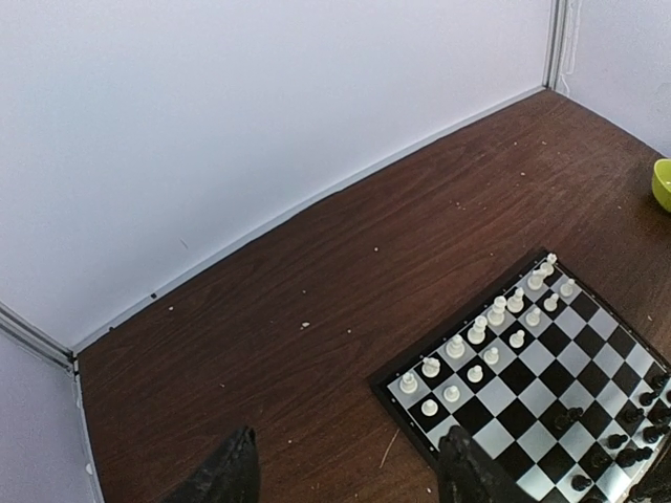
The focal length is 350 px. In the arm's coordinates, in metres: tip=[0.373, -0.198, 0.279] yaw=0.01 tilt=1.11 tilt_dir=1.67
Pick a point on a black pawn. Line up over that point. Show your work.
Black pawn: at (581, 482)
Going straight down, the gripper lands at: (397, 484)
Gap right in the picture ≈ 0.180 m
Gap up in the picture ≈ -0.029 m
Picture right, in the arm's axes = (cos(yaw), sin(yaw)) = (cos(0.01), sin(0.01)) = (1.000, 0.010)
Picture up, in the arm's axes = (-sin(yaw), cos(yaw)) = (-0.010, 1.000)
Move = gap right * picture right + gap up * picture up = 0.180 * (1.000, 0.010) + (-0.029) * (-0.010, 1.000) = (0.180, -0.027) m
New position = tip + move = (0.373, -0.198) + (0.180, -0.027) = (0.553, -0.225) m
Distance to move = sqrt(0.180^2 + (-0.027)^2) = 0.182 m
Lined up already (within 0.02 m)? 0.182 >= 0.02, so no
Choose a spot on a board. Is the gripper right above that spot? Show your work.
Board: at (583, 358)
Going straight down, the gripper lands at: (397, 484)
Gap right in the picture ≈ 0.214 m
Gap up in the picture ≈ 0.100 m
Picture right, in the arm's axes = (cos(yaw), sin(yaw)) = (cos(0.01), sin(0.01)) = (1.000, 0.010)
Picture up, in the arm's axes = (-sin(yaw), cos(yaw)) = (-0.010, 1.000)
Move = gap right * picture right + gap up * picture up = 0.214 * (1.000, 0.010) + 0.100 * (-0.010, 1.000) = (0.213, 0.102) m
New position = tip + move = (0.373, -0.198) + (0.213, 0.102) = (0.586, -0.096) m
Distance to move = sqrt(0.213^2 + 0.102^2) = 0.236 m
Lined up (within 0.02 m)? 0.236 >= 0.02, so no
